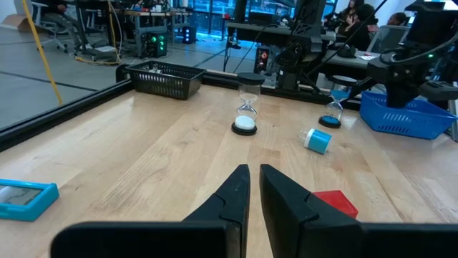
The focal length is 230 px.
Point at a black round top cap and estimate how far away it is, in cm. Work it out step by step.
Position in the image: (248, 78)
Edge pixels: (237, 78), (265, 78)
Span in the image = 265 - 237 = 28 px
Physical span ≈ 4.4 cm
Distance = focal length * physical span / span in the image = 230 * 4.4 / 28 = 36.1 cm
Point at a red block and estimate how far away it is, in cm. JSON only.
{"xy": [334, 198], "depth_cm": 25.8}
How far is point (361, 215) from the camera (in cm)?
26.1
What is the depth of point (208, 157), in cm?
33.1
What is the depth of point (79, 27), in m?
3.562
